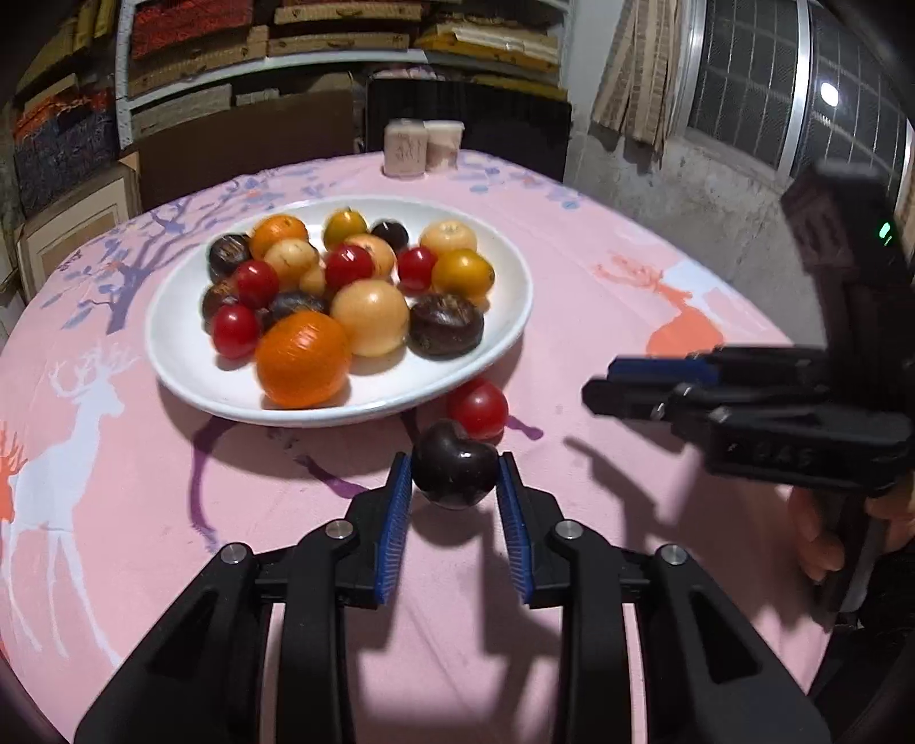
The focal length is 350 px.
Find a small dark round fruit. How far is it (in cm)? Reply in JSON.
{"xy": [456, 471], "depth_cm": 11.1}
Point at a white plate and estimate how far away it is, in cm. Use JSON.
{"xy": [186, 363], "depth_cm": 15.7}
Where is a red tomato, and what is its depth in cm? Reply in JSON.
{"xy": [236, 329], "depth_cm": 16.3}
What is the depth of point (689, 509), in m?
0.146
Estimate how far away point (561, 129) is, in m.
1.349
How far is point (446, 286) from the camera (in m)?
0.209
